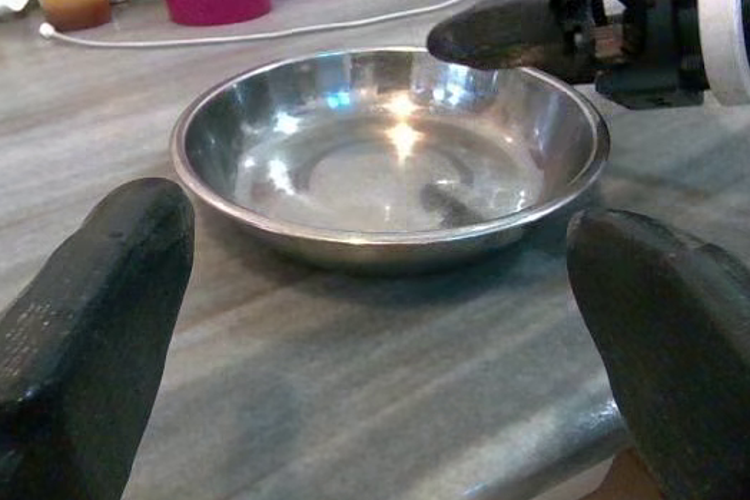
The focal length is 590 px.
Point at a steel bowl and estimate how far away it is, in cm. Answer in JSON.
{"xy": [392, 161], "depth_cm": 23.9}
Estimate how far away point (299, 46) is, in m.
0.40
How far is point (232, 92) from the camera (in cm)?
24.7
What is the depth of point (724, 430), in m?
0.07
